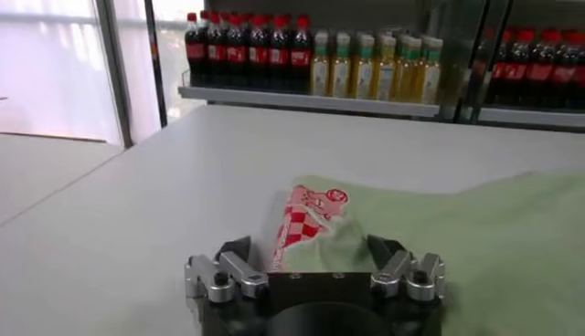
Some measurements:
Looking at the point at (537,204) and the point at (420,25), the camera sits closer to the point at (537,204).
Measured point to point, the point at (537,204) and the shirt located at (475,237) are 11 centimetres apart.
Measured from the camera, the point at (539,197) sits behind the shirt located at (475,237) by 6 centimetres.
The straight-line distance between the point at (420,25) and the point at (140,62) is 155 centimetres.
Seen from the camera, the point at (81,95) lies at a depth of 191 centimetres.
